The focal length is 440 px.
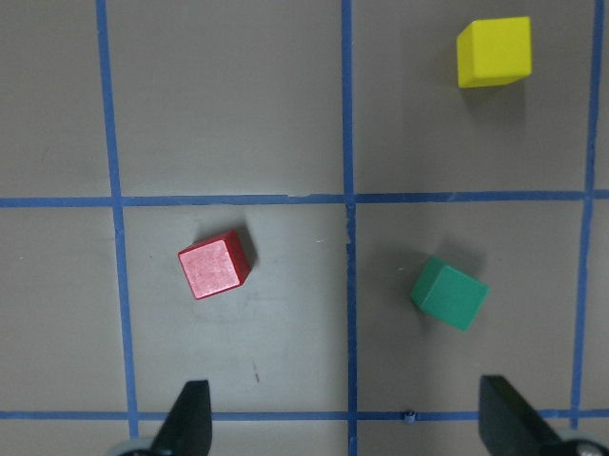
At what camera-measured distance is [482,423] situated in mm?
144

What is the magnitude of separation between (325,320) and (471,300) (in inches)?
5.86

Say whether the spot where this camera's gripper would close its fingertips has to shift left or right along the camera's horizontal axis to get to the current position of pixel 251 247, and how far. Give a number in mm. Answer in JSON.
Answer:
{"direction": "left", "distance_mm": 71}

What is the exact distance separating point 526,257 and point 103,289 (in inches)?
17.55

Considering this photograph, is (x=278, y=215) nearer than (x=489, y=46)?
No

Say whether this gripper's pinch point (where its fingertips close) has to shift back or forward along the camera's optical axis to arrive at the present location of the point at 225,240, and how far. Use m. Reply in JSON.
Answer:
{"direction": "forward", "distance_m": 0.253}

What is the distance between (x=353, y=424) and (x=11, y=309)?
1.283 feet

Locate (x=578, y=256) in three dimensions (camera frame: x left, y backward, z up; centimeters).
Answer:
(-27.8, -45.4, -3.0)

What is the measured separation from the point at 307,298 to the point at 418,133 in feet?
0.67

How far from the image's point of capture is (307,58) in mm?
432

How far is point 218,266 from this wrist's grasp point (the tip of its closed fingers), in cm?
27.0

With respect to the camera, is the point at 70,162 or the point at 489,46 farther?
the point at 70,162

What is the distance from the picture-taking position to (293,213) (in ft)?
1.49

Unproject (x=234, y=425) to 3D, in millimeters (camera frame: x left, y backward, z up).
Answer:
(82, -487, -220)

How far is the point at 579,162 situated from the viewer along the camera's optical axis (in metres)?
0.44

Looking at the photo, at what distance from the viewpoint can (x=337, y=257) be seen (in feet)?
1.51

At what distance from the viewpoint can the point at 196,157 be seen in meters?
0.45

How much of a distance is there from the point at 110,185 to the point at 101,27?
0.16 m

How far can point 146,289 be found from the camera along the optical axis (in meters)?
0.47

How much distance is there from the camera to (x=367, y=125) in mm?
440

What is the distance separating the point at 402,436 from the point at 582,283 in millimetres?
253

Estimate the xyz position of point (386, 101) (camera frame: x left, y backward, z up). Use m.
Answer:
(-0.077, -0.436, 0.125)

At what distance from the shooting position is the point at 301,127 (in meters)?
0.44

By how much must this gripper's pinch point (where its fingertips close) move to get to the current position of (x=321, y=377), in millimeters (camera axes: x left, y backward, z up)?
(-2, -317, -105)

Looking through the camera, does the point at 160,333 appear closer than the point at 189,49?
No
